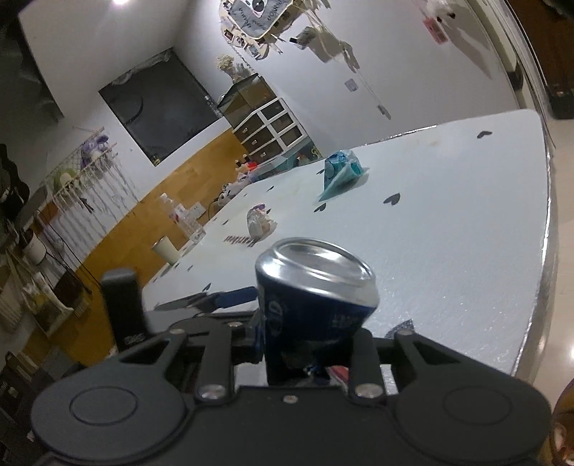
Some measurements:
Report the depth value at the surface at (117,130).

1.366 metres

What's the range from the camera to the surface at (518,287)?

0.133 metres

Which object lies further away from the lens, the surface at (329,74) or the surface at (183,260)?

the surface at (329,74)

